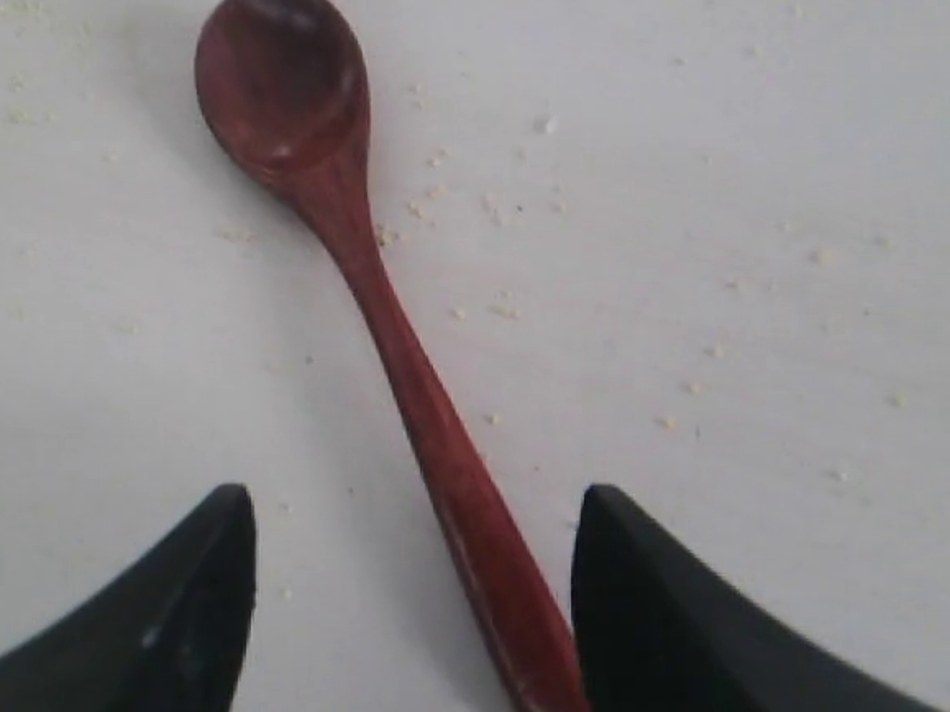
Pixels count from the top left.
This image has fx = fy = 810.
how far is the hand from the wooden spoon located at 281,69 at the finger tips
Report lengths in metres.
0.125 m

